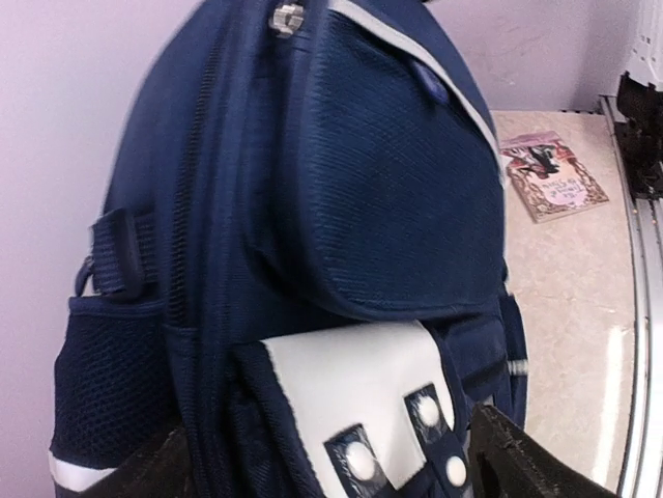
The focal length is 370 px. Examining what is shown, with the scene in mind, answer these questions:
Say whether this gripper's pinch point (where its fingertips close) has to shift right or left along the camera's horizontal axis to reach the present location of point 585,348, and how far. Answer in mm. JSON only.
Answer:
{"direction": "right", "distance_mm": 282}

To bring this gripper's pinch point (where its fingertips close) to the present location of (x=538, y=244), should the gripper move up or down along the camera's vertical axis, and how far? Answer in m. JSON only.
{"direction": "up", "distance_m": 0.058}

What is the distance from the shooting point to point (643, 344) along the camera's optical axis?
298mm

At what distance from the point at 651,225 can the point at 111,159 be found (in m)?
0.840

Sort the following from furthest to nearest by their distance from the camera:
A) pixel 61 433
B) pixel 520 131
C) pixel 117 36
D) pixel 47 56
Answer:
pixel 520 131 → pixel 117 36 → pixel 47 56 → pixel 61 433

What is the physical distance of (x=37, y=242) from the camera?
0.427 metres

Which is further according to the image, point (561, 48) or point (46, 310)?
point (561, 48)

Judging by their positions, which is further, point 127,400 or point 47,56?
point 47,56

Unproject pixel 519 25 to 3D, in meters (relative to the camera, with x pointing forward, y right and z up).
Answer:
(0.563, 0.369, 0.442)

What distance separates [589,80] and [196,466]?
2.815 ft

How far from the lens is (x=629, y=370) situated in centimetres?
29.0

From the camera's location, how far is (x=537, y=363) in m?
0.346

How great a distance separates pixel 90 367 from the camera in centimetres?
7.4

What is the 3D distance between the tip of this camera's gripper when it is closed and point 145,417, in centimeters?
5.2

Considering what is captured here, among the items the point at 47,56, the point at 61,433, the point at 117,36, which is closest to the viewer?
the point at 61,433

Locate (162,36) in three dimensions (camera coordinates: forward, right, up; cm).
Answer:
(55.9, -32.1, 40.1)

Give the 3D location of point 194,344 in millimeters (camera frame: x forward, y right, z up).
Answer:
(80, -32, -22)

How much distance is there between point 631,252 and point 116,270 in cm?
53.8

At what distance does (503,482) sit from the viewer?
0.068 metres

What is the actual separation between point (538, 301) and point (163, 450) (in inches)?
16.97

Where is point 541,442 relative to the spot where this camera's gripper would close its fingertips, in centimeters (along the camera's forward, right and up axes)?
(19.6, 20.8, -14.2)

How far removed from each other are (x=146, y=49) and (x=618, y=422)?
877 millimetres

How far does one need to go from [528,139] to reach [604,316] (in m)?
0.355

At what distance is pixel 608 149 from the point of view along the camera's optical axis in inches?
19.26

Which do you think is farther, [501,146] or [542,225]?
[501,146]

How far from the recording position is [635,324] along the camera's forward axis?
0.316m

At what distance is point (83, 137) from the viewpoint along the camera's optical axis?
0.474 m
